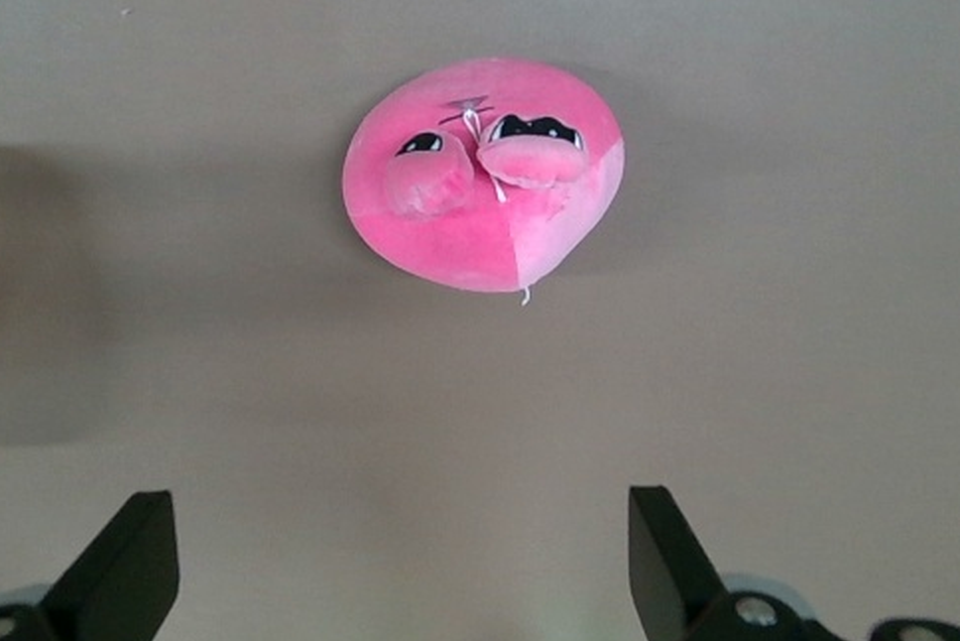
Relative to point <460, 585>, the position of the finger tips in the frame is higher.
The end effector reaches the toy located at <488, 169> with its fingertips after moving 31 mm to the right, 59 mm up and 257 mm forward.
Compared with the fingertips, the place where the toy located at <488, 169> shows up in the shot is higher.
